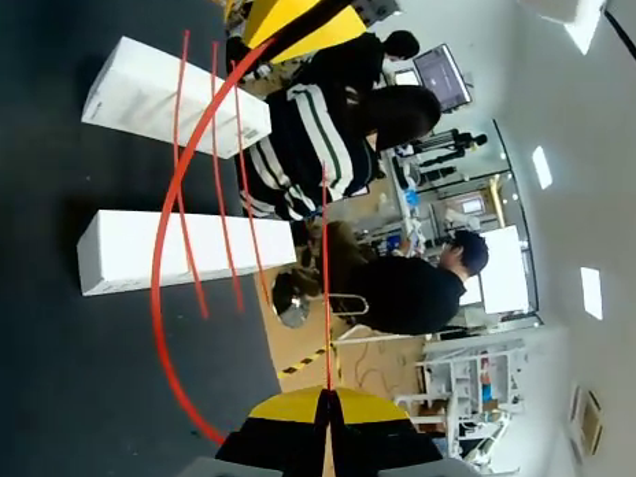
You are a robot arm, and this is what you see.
- Please tell me the depth of the blocks near x=130, y=252 as seen from the camera. [metres]
- Its depth is about 0.22 m.
- I want to know how far point x=352, y=254 is from the camera. [metres]
- Estimated at 1.50 m.
- Work out whether point x=521, y=385 or point x=454, y=411 is the more distant one.
- It's point x=521, y=385.
- I need the actual distance from point x=173, y=433 to the blocks near x=130, y=252, not the on-screen one. [metres]
- Straight line: 0.25 m.
- How far is point x=403, y=28 beyond point x=173, y=433 as seen from the camera? [metres]
- Around 2.19 m deeper.
- Is it point x=476, y=132 or point x=369, y=359 that's closer to the camera?
- Point x=369, y=359 is the nearer one.
- What's the straight distance from point x=352, y=254 over to point x=403, y=28? [metres]
- Estimated: 2.72 m.
